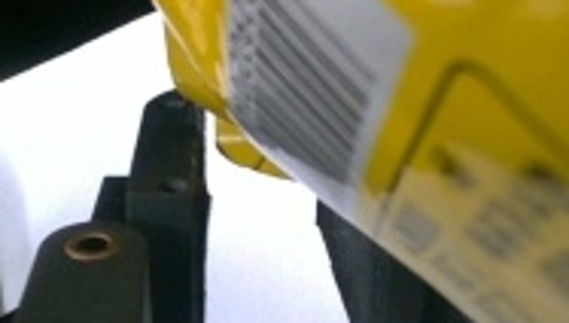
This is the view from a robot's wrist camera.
Pick the farther one: the spot at (31, 120) or the spot at (135, 318).
Answer:
The spot at (31, 120).
Pick the farther one: the spot at (162, 269) or the spot at (144, 44).
Answer:
The spot at (144, 44).
Pick the farther one: the spot at (83, 242) or the spot at (327, 315).
Answer:
The spot at (327, 315).
